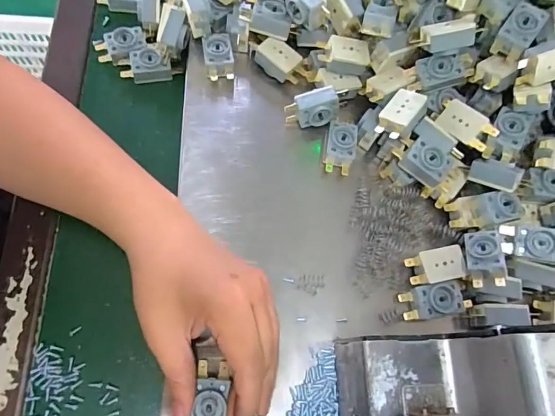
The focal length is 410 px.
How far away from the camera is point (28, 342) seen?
1.046ft

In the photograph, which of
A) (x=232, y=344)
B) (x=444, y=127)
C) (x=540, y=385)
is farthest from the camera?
(x=444, y=127)

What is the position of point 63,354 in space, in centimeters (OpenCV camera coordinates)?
(-16.6, 11.4, 31.9)

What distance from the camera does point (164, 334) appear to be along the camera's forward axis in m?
0.26

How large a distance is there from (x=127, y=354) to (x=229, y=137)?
0.659 feet

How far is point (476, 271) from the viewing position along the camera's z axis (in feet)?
1.06

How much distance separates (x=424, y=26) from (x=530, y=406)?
0.979ft

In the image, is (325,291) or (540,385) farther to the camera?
(325,291)

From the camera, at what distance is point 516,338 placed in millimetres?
201

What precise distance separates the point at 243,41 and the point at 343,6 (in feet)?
0.33

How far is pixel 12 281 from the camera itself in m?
0.33

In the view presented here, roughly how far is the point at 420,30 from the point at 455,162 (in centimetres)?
11.9

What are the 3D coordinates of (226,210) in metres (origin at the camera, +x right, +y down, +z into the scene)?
(-0.043, 0.002, 0.350)

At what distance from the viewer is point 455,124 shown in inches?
14.06

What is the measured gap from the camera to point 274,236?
1.143ft

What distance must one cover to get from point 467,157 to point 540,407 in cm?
22.3

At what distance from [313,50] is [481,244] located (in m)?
0.23

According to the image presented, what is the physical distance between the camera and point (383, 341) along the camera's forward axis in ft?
0.82

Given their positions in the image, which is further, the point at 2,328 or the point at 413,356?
the point at 2,328

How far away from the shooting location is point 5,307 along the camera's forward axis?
0.33 meters

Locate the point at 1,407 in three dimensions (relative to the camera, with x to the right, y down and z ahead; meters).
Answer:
(-0.202, 0.146, 0.302)

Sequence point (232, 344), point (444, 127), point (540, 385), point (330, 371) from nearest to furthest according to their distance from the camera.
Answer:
point (540, 385)
point (232, 344)
point (330, 371)
point (444, 127)

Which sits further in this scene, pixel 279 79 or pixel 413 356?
pixel 279 79
